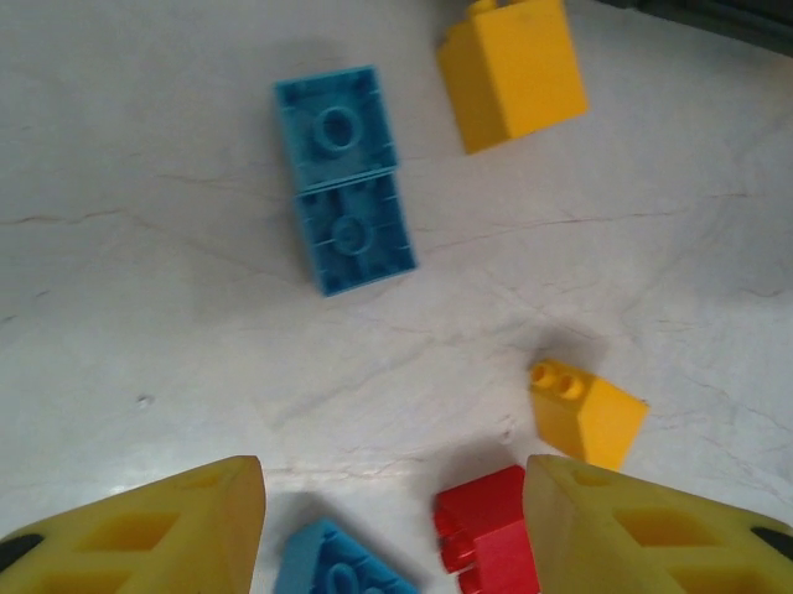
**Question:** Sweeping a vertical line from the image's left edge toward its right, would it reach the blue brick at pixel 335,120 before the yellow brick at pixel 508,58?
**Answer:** yes

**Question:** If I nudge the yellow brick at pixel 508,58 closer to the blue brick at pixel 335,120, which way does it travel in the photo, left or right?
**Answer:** left

